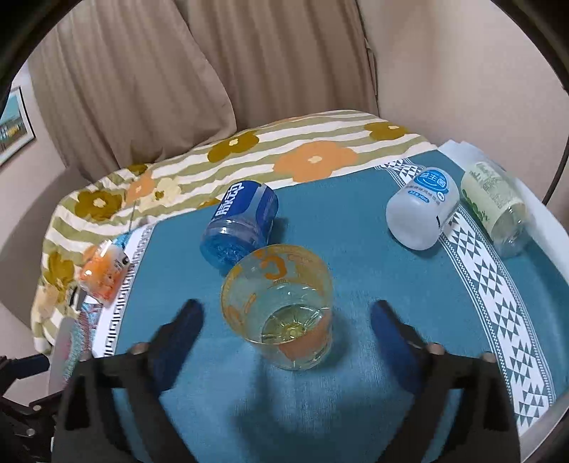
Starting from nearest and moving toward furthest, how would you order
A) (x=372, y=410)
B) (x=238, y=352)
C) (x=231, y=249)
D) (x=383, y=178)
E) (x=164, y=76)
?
(x=372, y=410) < (x=238, y=352) < (x=231, y=249) < (x=383, y=178) < (x=164, y=76)

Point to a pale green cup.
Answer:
(497,210)

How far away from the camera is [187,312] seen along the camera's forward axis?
98 mm

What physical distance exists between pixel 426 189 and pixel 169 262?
0.31 meters

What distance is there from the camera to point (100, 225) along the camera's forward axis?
0.77 metres

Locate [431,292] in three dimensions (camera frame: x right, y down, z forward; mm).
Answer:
(131, 44, 160)

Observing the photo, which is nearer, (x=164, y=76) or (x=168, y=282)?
(x=168, y=282)

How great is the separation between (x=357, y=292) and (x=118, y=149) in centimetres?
159.1

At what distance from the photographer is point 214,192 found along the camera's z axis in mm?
733

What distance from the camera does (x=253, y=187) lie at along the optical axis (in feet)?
0.73

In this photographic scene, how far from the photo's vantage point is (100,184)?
0.95 metres

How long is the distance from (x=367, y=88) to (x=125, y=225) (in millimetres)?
1510

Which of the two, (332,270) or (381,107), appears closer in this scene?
(332,270)

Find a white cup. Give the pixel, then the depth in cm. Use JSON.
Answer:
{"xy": [421, 208], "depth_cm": 15.6}

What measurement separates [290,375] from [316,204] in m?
0.20

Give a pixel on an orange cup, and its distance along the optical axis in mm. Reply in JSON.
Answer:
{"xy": [103, 272], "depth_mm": 225}

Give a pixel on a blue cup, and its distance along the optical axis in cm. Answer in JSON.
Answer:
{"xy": [240, 224], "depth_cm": 18.8}

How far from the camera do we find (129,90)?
81.9 cm

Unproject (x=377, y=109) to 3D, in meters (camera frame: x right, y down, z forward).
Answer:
(0.588, -0.845, 1.107)

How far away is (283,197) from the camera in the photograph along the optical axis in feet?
0.98

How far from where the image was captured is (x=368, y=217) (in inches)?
9.35
